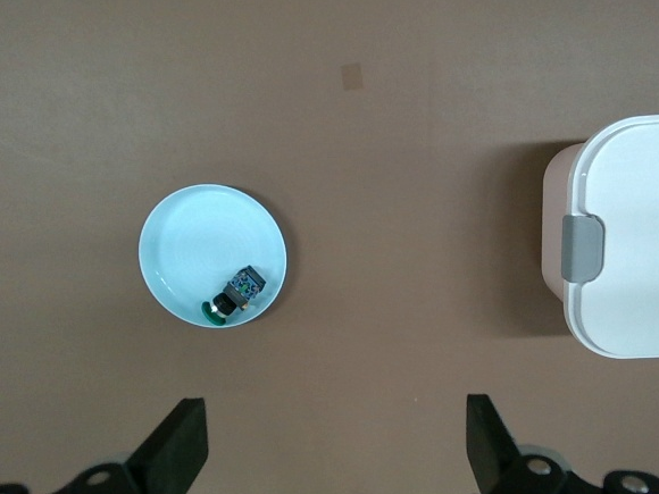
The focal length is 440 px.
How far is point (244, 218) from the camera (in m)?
0.555
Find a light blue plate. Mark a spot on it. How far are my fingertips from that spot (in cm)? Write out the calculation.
Where the fingertips would meet: pixel (339, 405), depth ≈ 16.4 cm
Light blue plate: pixel (208, 231), depth ≈ 55.9 cm
Forward = object depth - fingertip depth = 55.9 - 16.4 = 39.5 cm
Right of the fingertips ≈ -19.2 cm
Down from the fingertips ≈ -7.2 cm
Distance = sqrt(forward^2 + right^2 + down^2) = sqrt(39.5^2 + (-19.2)^2 + (-7.2)^2) = 44.5 cm
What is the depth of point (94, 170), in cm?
54.7
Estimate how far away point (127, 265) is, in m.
0.570
